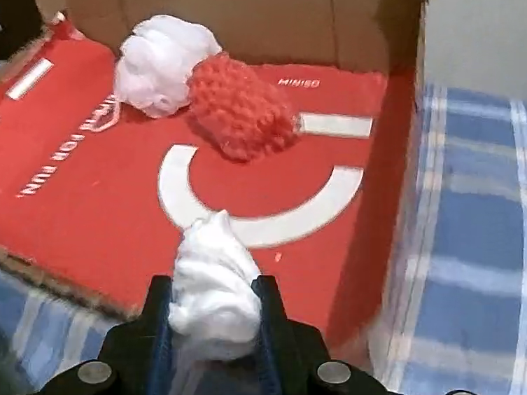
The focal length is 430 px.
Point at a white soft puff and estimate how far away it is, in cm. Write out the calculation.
Pixel: (213, 285)
Opposite edges: (171, 286), (252, 286)
Size in pixels = 252 − 171 = 81 px
Physical size ≈ 2.1 cm
Distance from the camera = focal length × physical size ÷ size in pixels = 430 × 2.1 ÷ 81 = 11.1 cm
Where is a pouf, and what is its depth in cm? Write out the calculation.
Pixel: (162, 66)
Opposite edges: (133, 106), (187, 22)
Size in pixels = √((187 − 133)² + (106 − 22)²) = 100 px
Physical size ≈ 8.1 cm
Distance from the camera = focal length × physical size ÷ size in pixels = 430 × 8.1 ÷ 100 = 34.8 cm
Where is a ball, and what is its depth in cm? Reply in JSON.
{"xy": [241, 111], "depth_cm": 27.0}
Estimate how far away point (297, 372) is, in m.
0.080
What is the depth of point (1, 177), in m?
0.343
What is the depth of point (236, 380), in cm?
18.1
